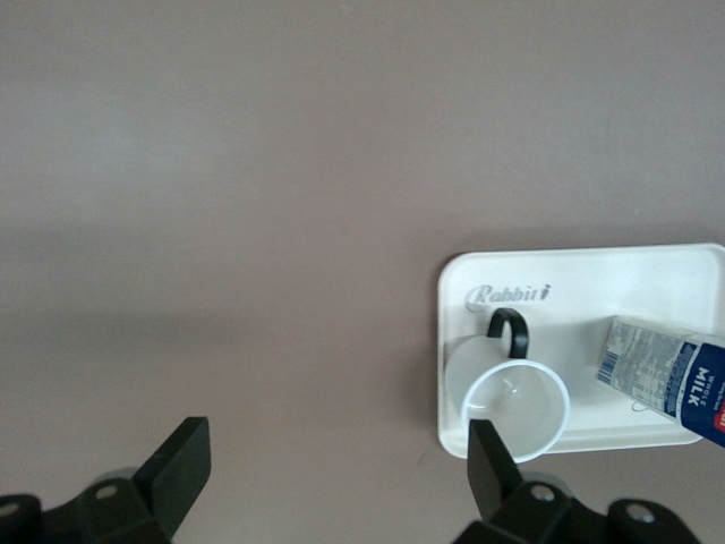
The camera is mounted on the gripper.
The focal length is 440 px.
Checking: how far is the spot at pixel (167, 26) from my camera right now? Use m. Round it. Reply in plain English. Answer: Roughly 0.38 m.
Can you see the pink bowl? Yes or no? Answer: No.
